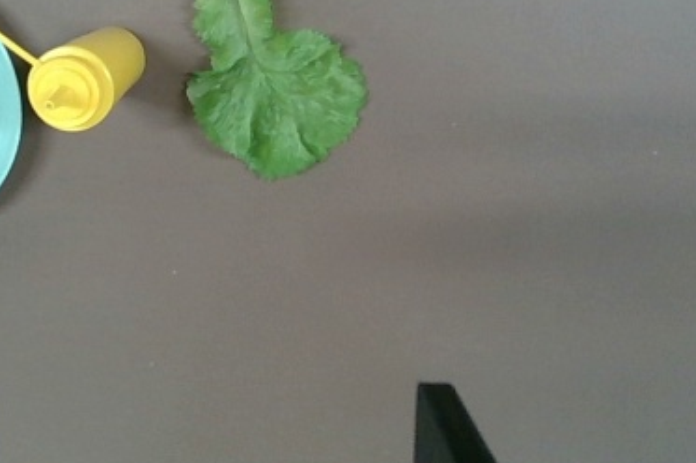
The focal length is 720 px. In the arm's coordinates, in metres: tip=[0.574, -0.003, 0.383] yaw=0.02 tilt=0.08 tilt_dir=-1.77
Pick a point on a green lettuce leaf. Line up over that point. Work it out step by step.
Green lettuce leaf: at (280, 99)
Where the gripper would land: (246, 121)
Error right in the picture ≈ 0.025 m
Error up in the picture ≈ 0.014 m
Picture right, in the arm's axes = (cos(yaw), sin(yaw)) = (cos(0.02), sin(0.02)) = (1.000, 0.020)
Picture up, in the arm's axes = (-sin(yaw), cos(yaw)) = (-0.020, 1.000)
Move = error right * picture right + error up * picture up = 0.025 * (1.000, 0.020) + 0.014 * (-0.020, 1.000) = (0.025, 0.015) m
Goal = tip + move = (0.574, -0.003) + (0.025, 0.015) = (0.599, 0.012) m
Length of the move = sqrt(0.025^2 + 0.015^2) = 0.029 m
Lined up already (within 0.02 m)? 0.029 >= 0.02, so no
